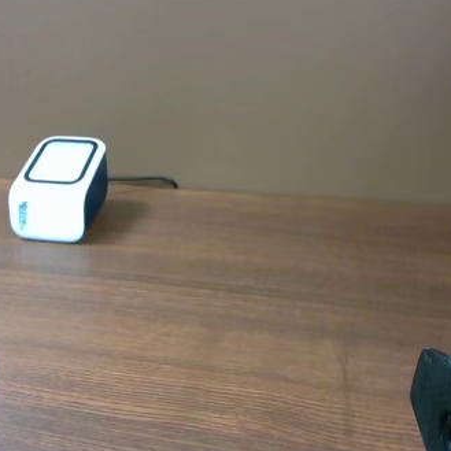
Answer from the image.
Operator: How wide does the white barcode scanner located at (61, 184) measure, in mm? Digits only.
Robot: 107
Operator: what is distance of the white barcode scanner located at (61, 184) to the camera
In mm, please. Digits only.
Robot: 492
